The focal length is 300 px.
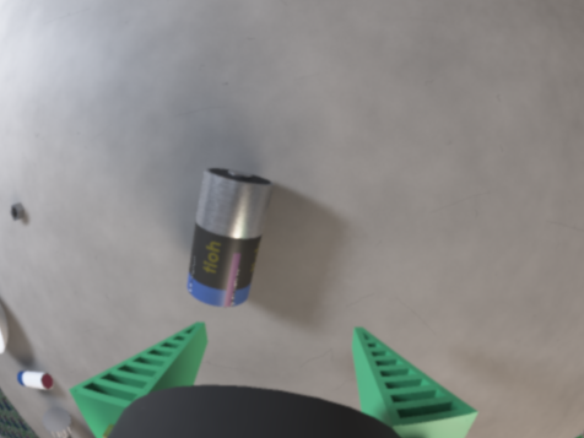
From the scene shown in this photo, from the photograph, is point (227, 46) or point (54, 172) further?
point (54, 172)

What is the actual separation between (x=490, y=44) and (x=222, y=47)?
0.487ft

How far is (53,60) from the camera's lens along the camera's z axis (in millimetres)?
148

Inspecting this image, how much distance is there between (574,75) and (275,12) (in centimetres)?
19.3

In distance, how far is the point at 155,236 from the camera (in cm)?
16.8

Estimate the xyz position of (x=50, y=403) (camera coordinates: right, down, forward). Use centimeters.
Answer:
(-29.6, 21.7, 23.4)

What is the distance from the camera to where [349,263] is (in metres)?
0.16

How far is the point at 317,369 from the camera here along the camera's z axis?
0.585 feet

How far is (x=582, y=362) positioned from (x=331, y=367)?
0.24 meters

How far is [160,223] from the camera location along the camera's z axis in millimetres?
165

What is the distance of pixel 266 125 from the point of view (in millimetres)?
148

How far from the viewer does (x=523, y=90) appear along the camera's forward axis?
0.13m

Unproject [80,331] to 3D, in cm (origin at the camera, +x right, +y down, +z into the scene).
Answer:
(-17.6, 9.0, 19.4)

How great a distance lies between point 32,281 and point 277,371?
0.22m

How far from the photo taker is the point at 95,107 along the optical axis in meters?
0.15
